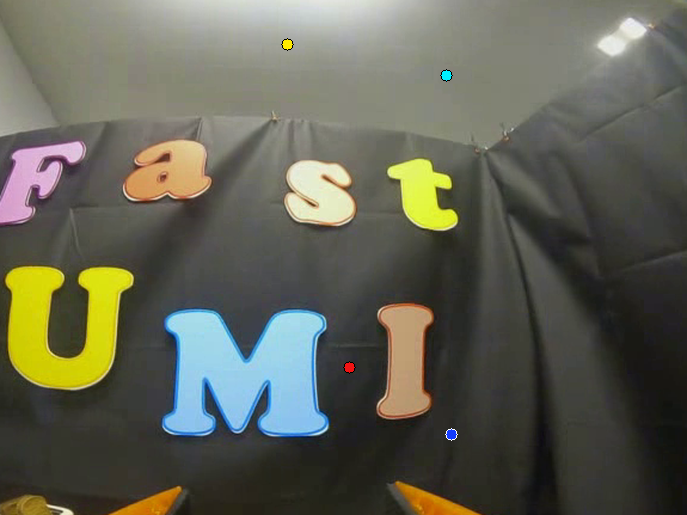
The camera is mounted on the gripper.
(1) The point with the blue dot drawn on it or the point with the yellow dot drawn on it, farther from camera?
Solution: The point with the yellow dot drawn on it.
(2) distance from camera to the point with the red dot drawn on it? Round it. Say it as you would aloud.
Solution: Three feet.
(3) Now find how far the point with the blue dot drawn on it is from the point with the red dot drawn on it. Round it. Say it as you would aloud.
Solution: One foot.
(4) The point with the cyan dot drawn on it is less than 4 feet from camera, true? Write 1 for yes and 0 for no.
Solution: 0
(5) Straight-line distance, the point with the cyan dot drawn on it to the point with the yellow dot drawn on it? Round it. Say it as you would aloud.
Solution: Three feet.
